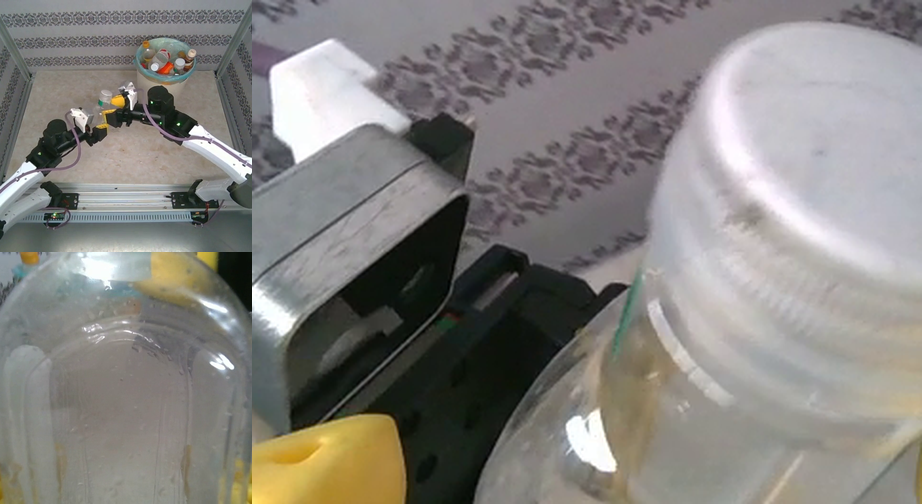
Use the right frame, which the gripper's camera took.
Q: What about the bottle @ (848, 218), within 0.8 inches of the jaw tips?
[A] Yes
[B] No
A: [B] No
